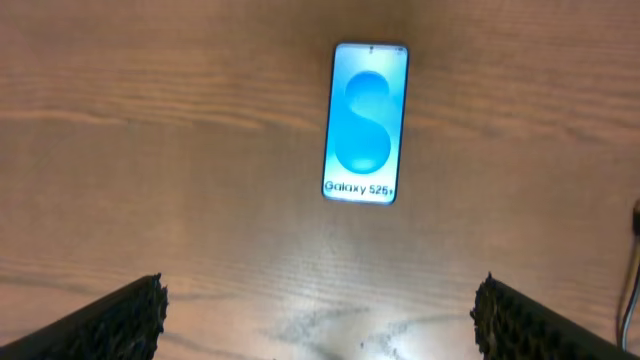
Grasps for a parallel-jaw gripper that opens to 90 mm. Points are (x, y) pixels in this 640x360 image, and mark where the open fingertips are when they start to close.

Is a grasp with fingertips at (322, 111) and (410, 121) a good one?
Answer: Yes

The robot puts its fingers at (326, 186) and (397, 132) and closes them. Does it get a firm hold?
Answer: No

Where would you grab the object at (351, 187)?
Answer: [[321, 116], [408, 136]]

